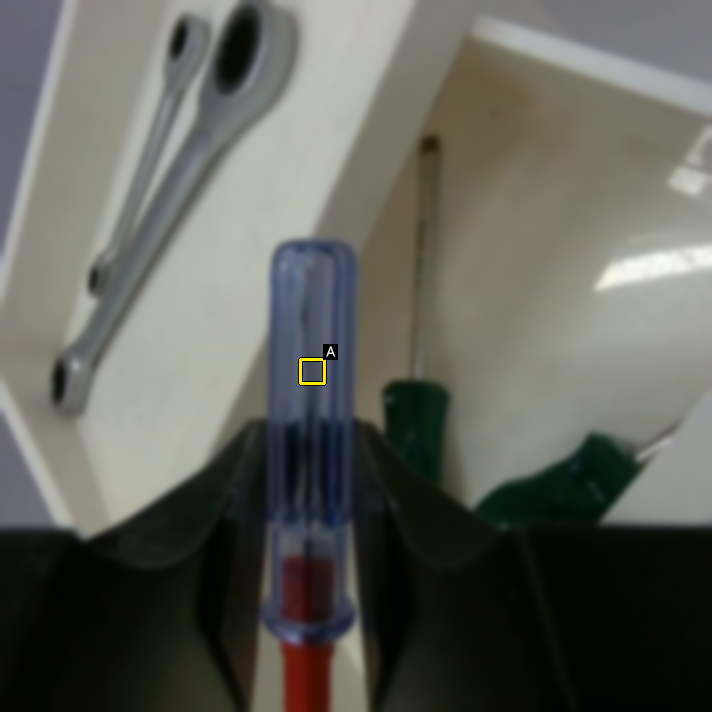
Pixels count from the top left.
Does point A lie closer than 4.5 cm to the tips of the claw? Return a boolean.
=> True
